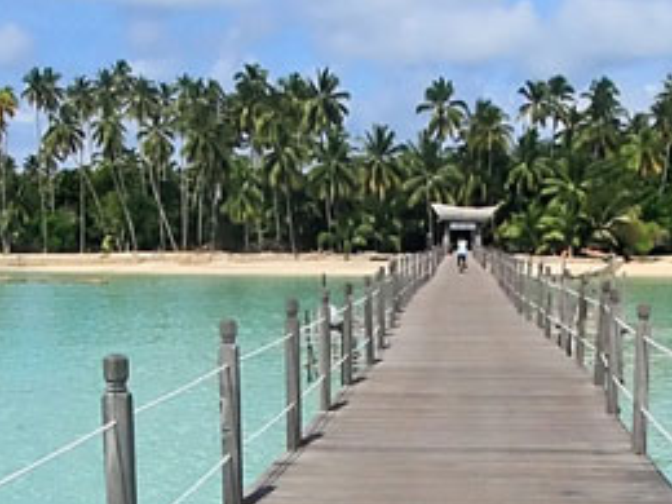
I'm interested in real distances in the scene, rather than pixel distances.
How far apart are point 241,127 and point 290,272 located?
14.5m

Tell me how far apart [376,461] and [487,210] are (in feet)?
189

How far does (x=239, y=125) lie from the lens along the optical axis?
7626cm

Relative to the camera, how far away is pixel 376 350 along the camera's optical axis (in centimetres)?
1553

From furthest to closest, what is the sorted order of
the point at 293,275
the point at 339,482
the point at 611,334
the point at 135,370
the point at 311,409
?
the point at 293,275
the point at 135,370
the point at 311,409
the point at 611,334
the point at 339,482

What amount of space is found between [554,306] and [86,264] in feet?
194

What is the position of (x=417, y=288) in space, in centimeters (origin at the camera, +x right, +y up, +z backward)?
(204, -91, -3053)

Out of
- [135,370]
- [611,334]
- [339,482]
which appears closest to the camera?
[339,482]

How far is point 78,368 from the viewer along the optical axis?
22.9 metres

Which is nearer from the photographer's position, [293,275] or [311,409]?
[311,409]

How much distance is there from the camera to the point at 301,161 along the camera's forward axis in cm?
7299

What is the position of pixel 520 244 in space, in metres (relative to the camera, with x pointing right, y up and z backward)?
(10.47, 0.44, -68.39)

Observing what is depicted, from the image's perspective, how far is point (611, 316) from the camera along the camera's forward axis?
404 inches

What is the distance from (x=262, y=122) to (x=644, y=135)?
22760mm

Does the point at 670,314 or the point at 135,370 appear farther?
the point at 670,314

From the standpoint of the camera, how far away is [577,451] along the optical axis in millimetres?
8231

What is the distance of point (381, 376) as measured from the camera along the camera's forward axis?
12713mm

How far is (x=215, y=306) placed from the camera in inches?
1569

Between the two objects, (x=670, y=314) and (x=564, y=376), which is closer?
(x=564, y=376)

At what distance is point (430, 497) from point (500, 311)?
1574cm

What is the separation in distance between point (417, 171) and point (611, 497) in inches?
2574

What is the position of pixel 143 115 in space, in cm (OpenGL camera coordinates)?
(-1148, 832, -7642)

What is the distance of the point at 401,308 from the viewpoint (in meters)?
23.0
